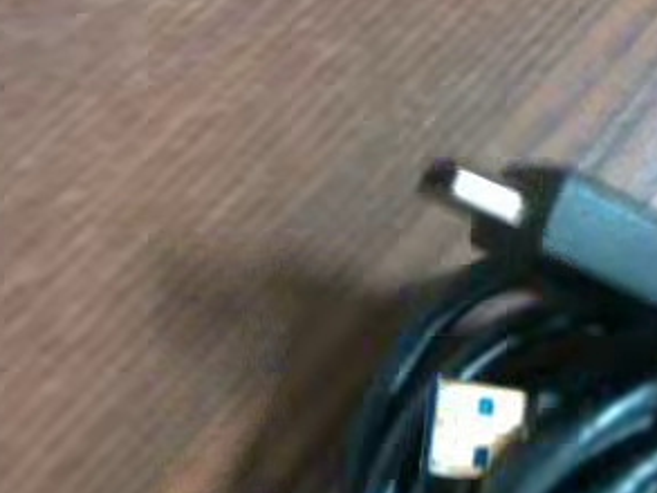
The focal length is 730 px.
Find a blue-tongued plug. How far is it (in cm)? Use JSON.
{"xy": [474, 429], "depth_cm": 9.3}
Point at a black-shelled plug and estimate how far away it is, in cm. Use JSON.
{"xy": [615, 238], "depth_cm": 8.5}
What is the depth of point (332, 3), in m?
0.12
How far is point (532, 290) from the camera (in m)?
0.10
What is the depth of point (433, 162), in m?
0.12
